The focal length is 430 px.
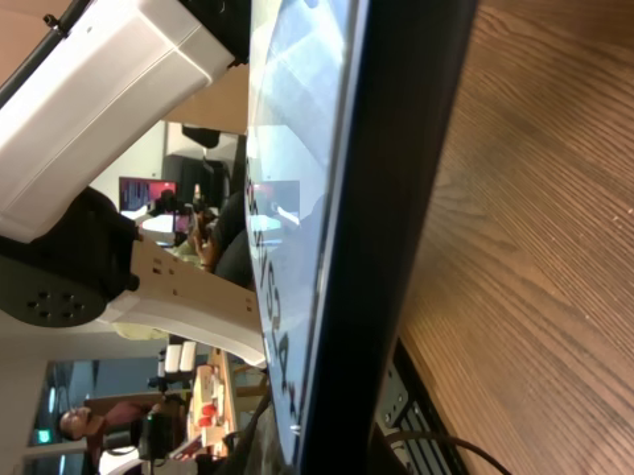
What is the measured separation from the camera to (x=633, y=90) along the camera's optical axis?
28.0cm

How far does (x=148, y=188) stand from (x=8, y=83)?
8.873ft

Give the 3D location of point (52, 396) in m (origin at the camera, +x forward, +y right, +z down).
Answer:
(3.580, -2.196, 1.322)

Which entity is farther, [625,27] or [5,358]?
[5,358]

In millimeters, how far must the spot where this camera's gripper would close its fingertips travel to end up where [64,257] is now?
250

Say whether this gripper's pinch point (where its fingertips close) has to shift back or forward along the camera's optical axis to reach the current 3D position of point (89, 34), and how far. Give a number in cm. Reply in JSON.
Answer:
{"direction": "forward", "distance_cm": 10.7}

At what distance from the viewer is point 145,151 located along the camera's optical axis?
131.01 inches

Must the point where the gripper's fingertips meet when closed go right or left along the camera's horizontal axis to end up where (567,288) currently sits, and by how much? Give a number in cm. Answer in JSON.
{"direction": "right", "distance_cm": 18.7}

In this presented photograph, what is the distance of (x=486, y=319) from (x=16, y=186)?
37.5 cm

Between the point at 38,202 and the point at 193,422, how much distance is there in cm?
185.0

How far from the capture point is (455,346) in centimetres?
43.1

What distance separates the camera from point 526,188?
14.11 inches

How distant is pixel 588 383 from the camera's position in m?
0.297

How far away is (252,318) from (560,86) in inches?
12.97

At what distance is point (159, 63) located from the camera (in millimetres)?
206

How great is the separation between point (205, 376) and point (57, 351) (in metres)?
2.599

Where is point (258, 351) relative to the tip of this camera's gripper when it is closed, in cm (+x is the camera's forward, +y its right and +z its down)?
(31.9, -5.8, 7.6)

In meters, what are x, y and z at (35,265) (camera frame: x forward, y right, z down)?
(0.269, -0.176, 0.018)

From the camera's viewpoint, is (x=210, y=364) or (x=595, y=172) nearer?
(x=595, y=172)

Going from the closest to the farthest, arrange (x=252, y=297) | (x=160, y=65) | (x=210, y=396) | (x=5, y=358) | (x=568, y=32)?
(x=160, y=65) < (x=568, y=32) < (x=252, y=297) < (x=210, y=396) < (x=5, y=358)

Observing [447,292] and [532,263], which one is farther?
[447,292]

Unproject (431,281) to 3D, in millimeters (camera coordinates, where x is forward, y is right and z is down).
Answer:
(475, 128, 49)

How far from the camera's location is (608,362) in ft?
0.935

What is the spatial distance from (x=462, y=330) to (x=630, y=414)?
16.4 cm

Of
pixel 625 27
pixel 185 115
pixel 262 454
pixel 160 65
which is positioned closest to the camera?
pixel 262 454

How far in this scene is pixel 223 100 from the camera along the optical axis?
2.796 feet

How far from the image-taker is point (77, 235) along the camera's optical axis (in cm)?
29.1
